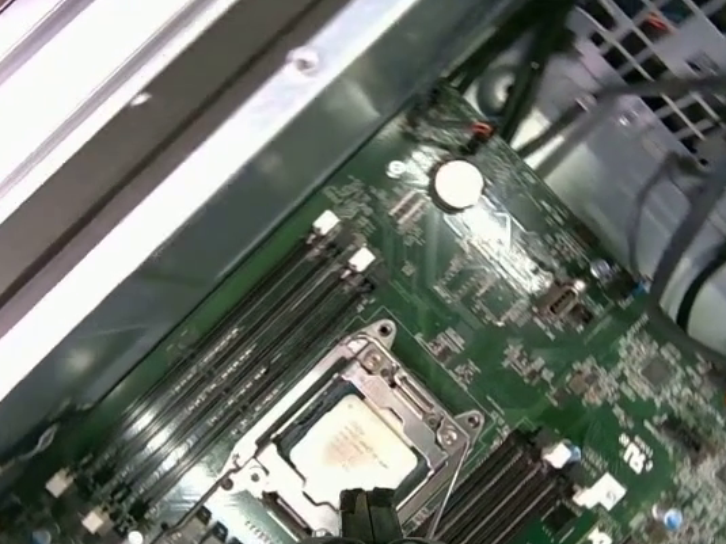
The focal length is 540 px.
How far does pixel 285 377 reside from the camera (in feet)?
0.743

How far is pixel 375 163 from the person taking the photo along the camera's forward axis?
9.34 inches

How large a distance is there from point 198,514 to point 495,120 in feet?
0.727

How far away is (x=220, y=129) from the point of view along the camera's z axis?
3.16 inches

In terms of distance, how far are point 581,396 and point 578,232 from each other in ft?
0.240

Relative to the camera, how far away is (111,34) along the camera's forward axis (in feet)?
0.786

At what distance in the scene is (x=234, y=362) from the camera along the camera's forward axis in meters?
0.224

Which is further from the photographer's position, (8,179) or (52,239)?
(8,179)

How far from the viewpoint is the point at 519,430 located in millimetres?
236

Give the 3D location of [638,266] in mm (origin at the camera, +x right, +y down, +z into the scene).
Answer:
(130, -2, 261)

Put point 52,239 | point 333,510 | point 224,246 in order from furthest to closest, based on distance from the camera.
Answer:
point 333,510
point 224,246
point 52,239

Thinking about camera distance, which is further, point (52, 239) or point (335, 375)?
point (335, 375)

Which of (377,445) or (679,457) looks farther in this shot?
(679,457)

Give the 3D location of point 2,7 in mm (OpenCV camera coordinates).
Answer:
(-161, -118, 236)

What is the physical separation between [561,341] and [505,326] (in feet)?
0.086

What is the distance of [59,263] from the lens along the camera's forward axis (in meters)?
0.077

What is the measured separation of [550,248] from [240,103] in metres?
0.193

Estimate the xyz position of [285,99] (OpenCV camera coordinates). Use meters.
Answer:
(-0.012, -0.026, 0.082)

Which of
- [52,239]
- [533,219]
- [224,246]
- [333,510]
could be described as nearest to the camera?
[52,239]

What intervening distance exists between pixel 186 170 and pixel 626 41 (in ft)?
0.747

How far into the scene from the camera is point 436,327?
0.237m

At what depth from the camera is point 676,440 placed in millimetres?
245

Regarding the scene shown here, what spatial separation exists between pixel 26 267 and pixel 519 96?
230 millimetres
